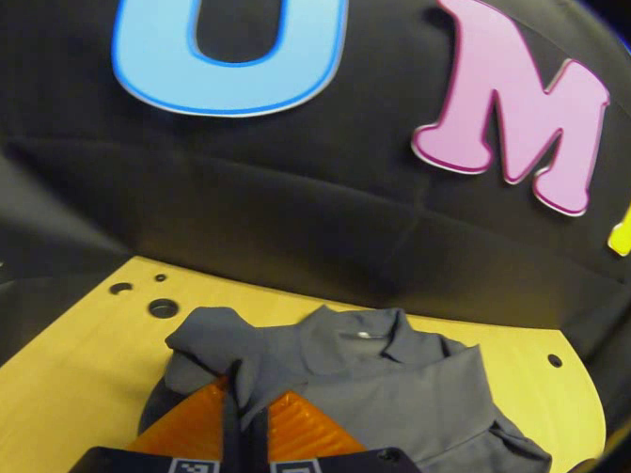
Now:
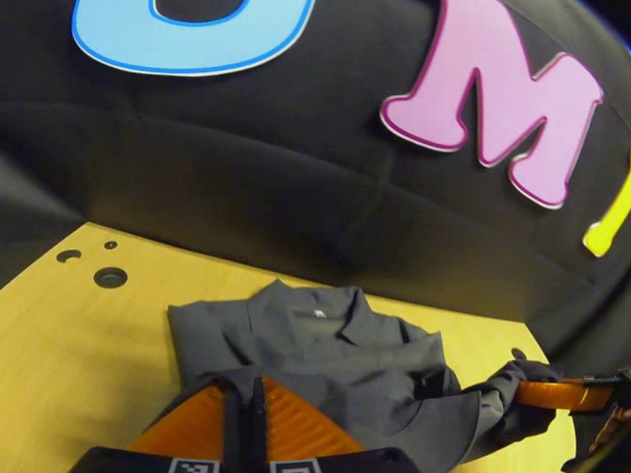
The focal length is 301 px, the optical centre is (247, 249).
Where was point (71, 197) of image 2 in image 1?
[119, 231]
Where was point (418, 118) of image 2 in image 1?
[448, 145]
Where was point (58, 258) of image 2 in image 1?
[110, 290]
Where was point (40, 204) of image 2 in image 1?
[88, 238]
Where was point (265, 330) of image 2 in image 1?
[313, 353]
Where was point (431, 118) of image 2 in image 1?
[459, 144]
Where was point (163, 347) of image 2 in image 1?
hidden
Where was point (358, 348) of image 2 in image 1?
[402, 365]
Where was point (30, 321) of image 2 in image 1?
[85, 349]
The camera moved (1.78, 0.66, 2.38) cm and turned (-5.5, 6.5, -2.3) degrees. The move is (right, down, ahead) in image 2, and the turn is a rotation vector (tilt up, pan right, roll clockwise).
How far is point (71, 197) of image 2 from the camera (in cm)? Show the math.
Match in image 1: (119, 231)
Lens distortion: too large to triangulate
Depth ≈ 44.9 cm
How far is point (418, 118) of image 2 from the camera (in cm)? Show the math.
Match in image 1: (448, 145)
Lens distortion: too large to triangulate
Depth ≈ 26.6 cm
